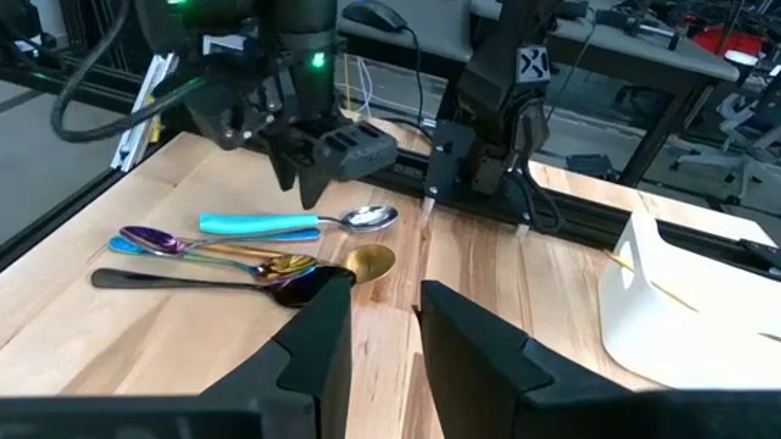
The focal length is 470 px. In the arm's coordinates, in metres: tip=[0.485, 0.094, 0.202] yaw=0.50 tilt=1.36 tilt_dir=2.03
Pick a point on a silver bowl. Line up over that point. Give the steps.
Silver bowl: pixel (371, 216)
Going straight down, the gripper lands: below the picture
Gap right in the picture ≈ 0.051 m
Gap up in the picture ≈ 0.322 m
Picture right, in the arm's axes = (cos(yaw), sin(yaw)) = (cos(0.50), sin(0.50)) = (0.878, 0.479)
Picture up, in the arm's axes = (-sin(yaw), cos(yaw)) = (-0.479, 0.878)
Move = gap right × picture right + gap up × picture up = 0.051 × (0.878, 0.479) + 0.322 × (-0.479, 0.878) = (-0.109, 0.307) m
New position = tip + move = (0.485, 0.094) + (-0.109, 0.307) = (0.376, 0.401) m
Length of the move = √((-0.109)² + 0.307²) = 0.326 m
Lined up already (within 0.02 m)? 0.326 ≥ 0.02, so no
